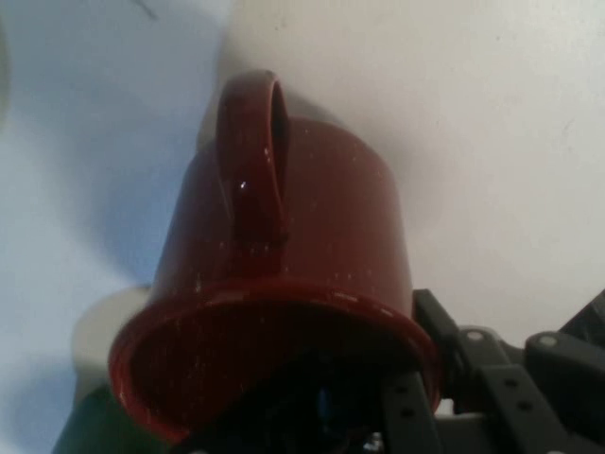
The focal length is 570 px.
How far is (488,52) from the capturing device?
0.216 m

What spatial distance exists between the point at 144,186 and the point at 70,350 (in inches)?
4.02

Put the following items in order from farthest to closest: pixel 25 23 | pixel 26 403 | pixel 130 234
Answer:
pixel 26 403 → pixel 130 234 → pixel 25 23

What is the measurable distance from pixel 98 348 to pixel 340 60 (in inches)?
7.22

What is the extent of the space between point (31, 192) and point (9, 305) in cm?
6.4

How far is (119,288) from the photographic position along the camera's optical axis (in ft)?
0.882

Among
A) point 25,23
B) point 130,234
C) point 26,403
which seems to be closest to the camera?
point 25,23

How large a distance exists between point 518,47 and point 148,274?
0.183 m

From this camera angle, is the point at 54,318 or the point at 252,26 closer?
the point at 252,26

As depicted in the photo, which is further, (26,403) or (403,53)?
(26,403)

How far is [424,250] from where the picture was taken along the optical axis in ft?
0.850

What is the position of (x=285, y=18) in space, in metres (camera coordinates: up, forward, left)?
(0.076, 0.210, 0.007)

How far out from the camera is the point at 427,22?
0.211m

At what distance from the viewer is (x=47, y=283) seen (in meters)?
0.267

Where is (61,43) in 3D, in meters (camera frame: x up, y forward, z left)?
(0.068, 0.214, 0.090)

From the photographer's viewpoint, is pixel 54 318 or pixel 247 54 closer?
pixel 247 54

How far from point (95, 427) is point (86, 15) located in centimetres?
17.6

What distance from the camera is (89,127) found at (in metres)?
0.230

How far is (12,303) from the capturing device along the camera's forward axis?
0.273m

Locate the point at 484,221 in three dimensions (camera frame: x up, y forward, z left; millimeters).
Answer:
(2, 252, -79)

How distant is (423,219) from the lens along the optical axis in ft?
0.825

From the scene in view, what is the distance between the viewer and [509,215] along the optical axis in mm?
250

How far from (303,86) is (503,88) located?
7.7cm
